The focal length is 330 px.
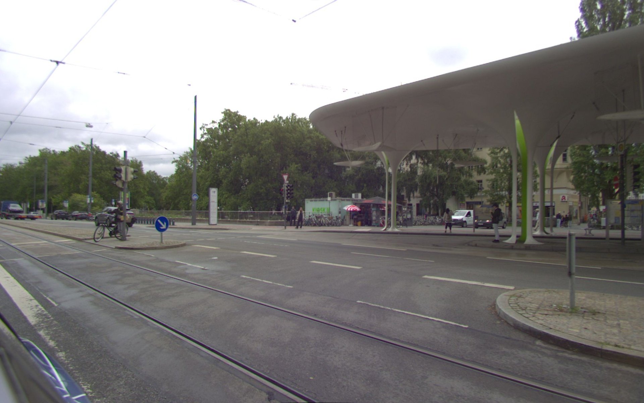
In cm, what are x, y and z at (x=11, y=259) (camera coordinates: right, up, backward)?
(-872, -163, -955)

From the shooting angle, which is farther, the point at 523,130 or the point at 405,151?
the point at 405,151

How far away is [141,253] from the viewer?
10.7 meters

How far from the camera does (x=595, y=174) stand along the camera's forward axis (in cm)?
3742

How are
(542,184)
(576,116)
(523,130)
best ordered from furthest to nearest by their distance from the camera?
(542,184) > (576,116) > (523,130)

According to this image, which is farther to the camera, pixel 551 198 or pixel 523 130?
pixel 551 198

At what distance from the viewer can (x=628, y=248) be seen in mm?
13201

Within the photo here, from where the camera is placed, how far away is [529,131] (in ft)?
49.0

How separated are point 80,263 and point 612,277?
13.1 meters

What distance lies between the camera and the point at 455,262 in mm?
9617

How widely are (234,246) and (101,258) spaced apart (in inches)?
168

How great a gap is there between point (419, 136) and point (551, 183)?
9.21 m

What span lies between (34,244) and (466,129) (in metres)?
24.3

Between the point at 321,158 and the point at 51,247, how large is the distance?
184 ft

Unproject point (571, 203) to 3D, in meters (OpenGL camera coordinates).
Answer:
(37.87, -0.46, -49.76)

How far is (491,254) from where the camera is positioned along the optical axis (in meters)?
12.2

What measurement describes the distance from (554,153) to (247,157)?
1933 inches

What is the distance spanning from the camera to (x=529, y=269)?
8543 mm

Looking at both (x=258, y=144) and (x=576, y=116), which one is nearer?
(x=576, y=116)

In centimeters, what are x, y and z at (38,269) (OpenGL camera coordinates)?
(-660, -159, -794)

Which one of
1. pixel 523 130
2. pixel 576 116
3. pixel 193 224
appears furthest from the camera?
pixel 193 224

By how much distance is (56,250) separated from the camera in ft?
37.9

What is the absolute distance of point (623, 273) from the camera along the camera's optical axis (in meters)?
8.31
